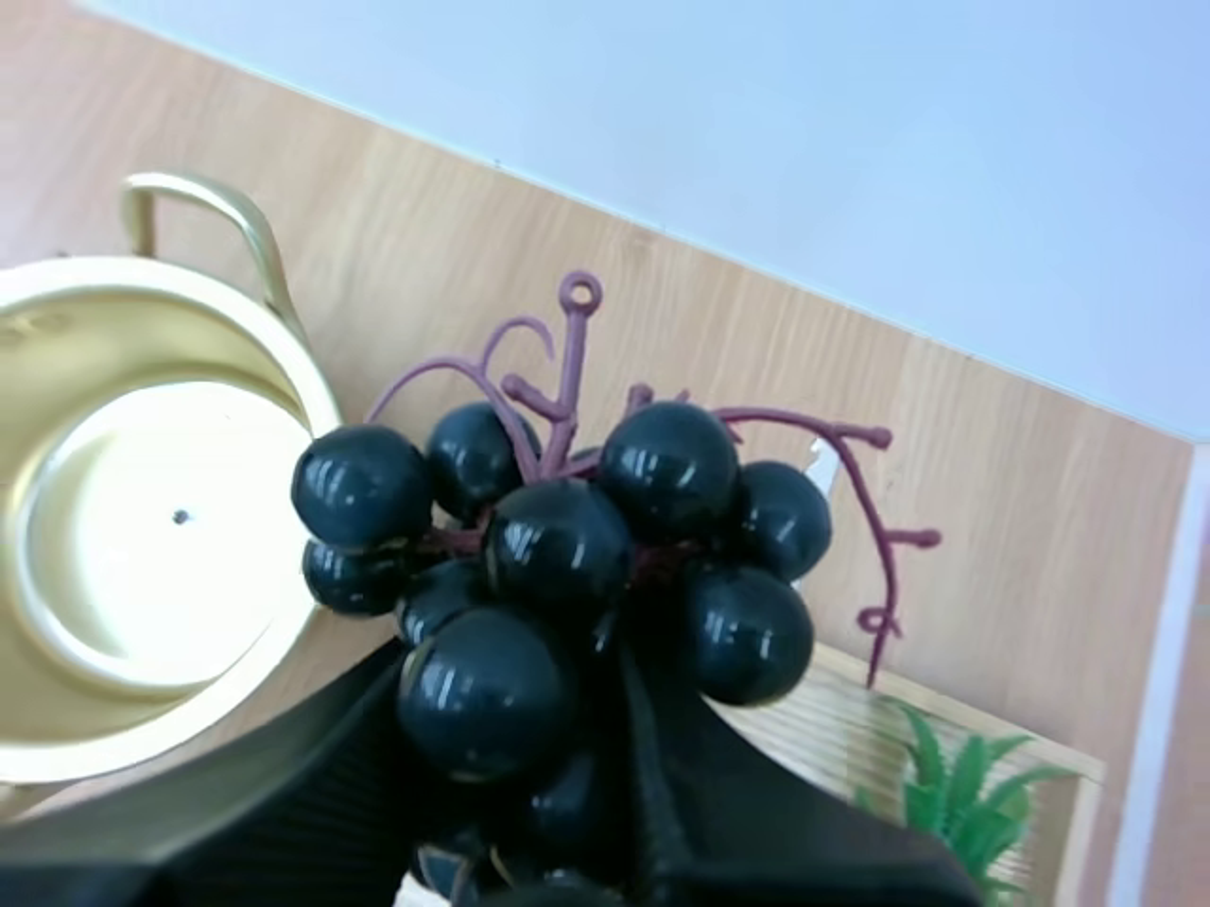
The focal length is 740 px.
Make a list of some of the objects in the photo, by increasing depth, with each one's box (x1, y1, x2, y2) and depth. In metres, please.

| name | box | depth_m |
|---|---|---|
| green plant | [892, 701, 1072, 905] | 0.236 |
| wooden tray | [718, 646, 1104, 905] | 0.287 |
| gold metal pot | [0, 174, 340, 814] | 0.303 |

